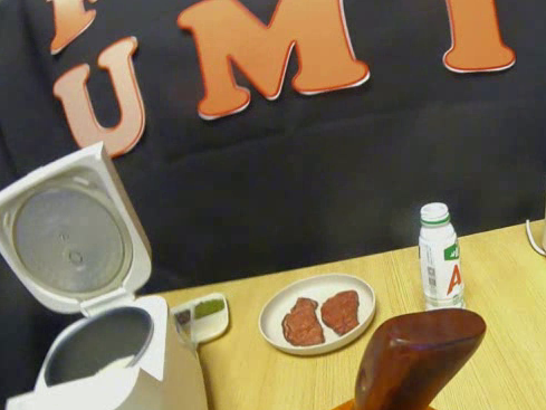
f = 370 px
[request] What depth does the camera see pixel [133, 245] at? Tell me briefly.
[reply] It's roughly 0.483m from the lens.
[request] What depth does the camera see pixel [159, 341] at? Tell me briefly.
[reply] It's roughly 0.396m from the lens.
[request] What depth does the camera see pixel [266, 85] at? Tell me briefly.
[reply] It's roughly 0.706m from the lens.
